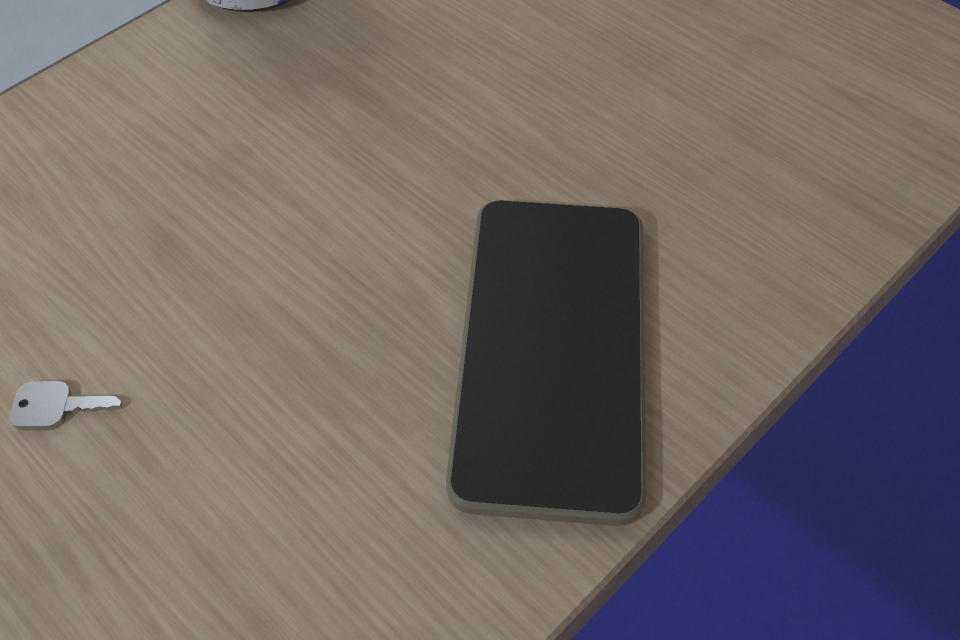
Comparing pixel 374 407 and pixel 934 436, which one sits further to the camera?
pixel 934 436

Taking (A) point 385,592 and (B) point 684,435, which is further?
(B) point 684,435

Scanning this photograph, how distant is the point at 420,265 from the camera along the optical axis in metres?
0.452

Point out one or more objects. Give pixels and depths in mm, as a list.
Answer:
- key [52,405]: 404 mm

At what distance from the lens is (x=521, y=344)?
0.417m

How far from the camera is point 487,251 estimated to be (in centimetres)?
44.6

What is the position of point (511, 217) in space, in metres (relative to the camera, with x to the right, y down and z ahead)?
(0.014, -0.046, 0.458)

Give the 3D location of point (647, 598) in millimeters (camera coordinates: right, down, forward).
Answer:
(187, 310, 1128)

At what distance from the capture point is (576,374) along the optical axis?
0.408 meters

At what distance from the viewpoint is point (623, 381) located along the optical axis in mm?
406

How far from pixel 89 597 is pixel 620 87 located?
1.131 ft

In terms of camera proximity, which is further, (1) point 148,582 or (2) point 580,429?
(2) point 580,429

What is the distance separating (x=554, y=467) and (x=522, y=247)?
10.9 cm

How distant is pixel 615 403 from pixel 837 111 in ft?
0.718

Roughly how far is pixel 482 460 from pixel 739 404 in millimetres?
109

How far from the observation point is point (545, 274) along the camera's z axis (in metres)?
0.438

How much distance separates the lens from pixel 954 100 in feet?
1.695

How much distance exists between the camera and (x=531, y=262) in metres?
0.442
